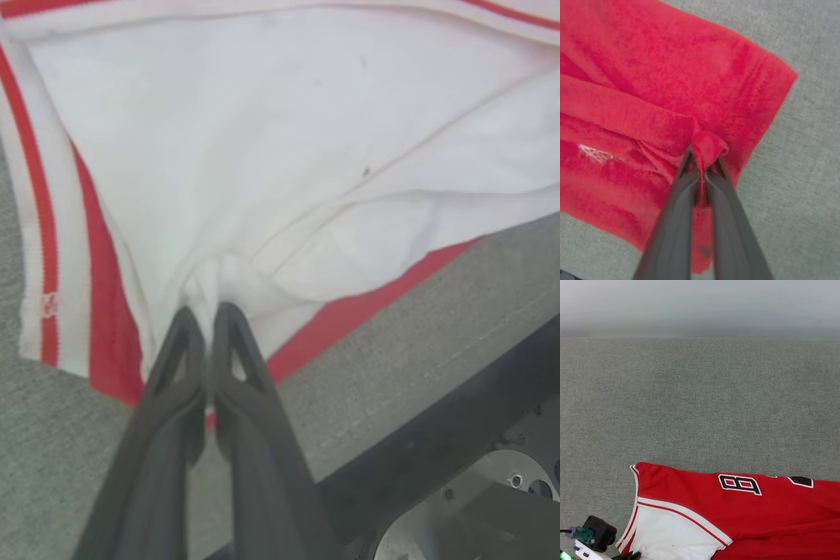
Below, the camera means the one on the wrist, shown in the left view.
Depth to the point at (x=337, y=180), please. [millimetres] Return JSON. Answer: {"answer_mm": 124}
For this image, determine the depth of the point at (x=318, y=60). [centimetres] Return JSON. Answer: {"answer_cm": 12.4}
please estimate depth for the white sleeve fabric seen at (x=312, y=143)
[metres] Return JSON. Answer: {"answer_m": 0.123}
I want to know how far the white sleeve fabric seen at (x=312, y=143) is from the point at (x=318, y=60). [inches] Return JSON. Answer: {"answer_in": 0.9}
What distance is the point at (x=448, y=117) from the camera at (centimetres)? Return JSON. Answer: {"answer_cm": 13.3}
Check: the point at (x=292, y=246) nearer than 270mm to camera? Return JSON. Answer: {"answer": true}
